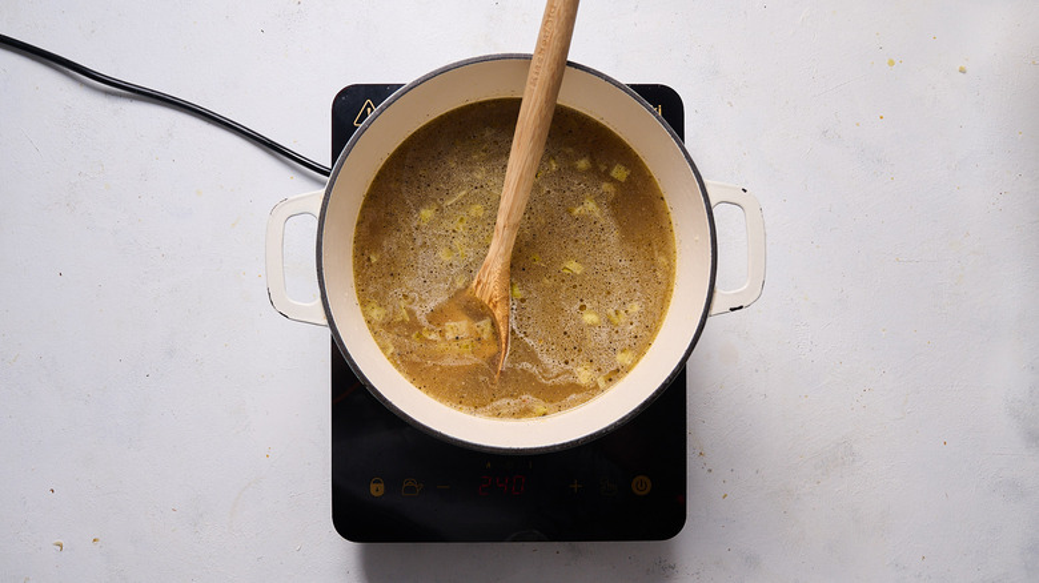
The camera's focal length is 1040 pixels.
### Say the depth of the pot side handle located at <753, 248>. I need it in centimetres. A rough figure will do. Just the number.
70

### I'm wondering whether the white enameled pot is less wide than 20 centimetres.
No

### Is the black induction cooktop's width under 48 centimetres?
Yes

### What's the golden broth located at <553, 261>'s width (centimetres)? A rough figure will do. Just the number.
23

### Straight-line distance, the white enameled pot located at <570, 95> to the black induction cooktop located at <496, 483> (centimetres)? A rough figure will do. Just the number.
29

